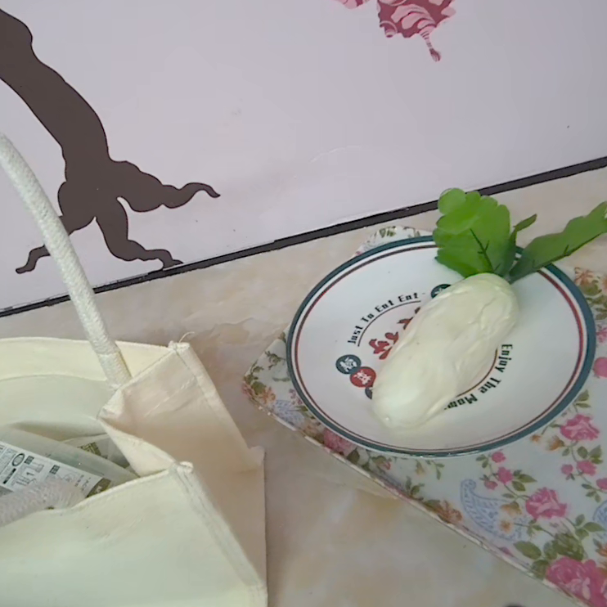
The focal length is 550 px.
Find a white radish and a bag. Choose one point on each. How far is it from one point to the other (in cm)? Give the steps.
White radish: pixel (441, 357), depth ≈ 34.0 cm
Bag: pixel (136, 572), depth ≈ 27.3 cm
Difference in the image plane ≈ 20.3 cm
Depth difference = 34.0 − 27.3 = 6.7 cm
Straight-line distance = √(difference in the image plane² + depth difference²) = √(20.3² + 6.7²) = 21.4 cm
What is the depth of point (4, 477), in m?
0.328
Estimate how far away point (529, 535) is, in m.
0.303
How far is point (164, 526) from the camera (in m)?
0.243
